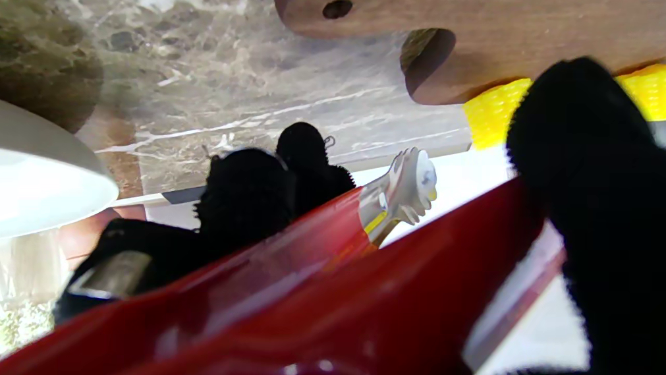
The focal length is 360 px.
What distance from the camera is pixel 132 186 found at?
33.6cm

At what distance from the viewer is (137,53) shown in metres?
0.137

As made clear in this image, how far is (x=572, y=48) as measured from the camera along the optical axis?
0.210 metres

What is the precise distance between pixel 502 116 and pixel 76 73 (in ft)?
0.773

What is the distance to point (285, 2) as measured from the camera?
0.361 ft

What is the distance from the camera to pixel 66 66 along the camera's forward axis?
0.134 metres

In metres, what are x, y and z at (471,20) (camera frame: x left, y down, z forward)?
(-0.055, -0.066, 0.148)

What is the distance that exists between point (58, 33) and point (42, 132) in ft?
0.131

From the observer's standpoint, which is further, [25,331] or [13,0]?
[25,331]

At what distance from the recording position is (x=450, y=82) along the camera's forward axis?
21.1 centimetres

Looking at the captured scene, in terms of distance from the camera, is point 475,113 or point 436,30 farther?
point 475,113

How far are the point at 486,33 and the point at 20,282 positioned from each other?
567 mm

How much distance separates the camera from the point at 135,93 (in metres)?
0.167

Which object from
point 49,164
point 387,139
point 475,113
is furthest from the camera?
point 387,139

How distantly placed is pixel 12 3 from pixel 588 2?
0.694ft

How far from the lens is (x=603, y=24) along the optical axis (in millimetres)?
188

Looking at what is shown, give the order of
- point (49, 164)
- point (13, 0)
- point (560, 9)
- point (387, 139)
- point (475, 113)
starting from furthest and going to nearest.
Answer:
point (387, 139)
point (475, 113)
point (560, 9)
point (49, 164)
point (13, 0)

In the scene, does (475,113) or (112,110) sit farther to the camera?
(475,113)

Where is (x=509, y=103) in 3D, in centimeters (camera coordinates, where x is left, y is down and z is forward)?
(-11.1, -5.3, 23.7)

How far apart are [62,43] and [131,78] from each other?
1.31 inches

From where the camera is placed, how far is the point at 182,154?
275 mm

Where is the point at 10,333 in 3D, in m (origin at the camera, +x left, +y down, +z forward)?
(0.399, 0.181, 0.407)
